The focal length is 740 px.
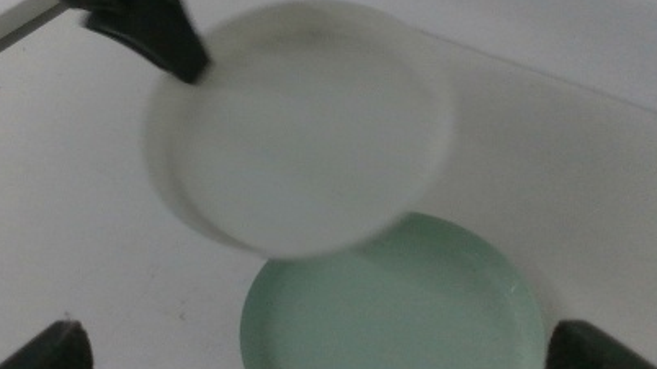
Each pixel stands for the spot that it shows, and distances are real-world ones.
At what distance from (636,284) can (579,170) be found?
0.10 metres

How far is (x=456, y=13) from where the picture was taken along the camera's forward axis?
2.220ft

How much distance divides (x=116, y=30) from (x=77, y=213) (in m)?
0.21

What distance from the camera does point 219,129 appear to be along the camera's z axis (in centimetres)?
46.1

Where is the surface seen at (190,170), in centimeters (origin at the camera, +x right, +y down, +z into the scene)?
(-8.5, -0.9, 45.3)

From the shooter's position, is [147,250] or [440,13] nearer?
[147,250]

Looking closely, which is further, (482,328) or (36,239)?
(36,239)

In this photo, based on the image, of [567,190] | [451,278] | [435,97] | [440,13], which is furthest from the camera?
[440,13]

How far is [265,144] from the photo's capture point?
17.87 inches

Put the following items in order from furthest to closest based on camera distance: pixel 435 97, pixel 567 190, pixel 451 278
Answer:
pixel 567 190
pixel 451 278
pixel 435 97

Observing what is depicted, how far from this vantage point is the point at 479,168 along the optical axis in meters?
0.58

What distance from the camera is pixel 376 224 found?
0.43 meters

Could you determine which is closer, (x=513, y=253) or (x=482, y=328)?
(x=482, y=328)

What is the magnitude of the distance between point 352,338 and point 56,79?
0.40m

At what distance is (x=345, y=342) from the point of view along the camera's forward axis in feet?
1.57

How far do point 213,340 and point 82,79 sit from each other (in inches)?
12.79

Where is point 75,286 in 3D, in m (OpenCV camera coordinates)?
(-0.183, 0.074, 0.528)

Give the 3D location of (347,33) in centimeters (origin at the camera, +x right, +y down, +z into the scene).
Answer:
(1.2, -9.7, 47.3)

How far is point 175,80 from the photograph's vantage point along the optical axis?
1.554ft

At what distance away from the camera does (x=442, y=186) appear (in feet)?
1.87

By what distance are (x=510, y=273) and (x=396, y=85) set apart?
147mm

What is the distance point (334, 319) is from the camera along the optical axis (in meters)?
0.49

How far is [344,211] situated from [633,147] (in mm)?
272
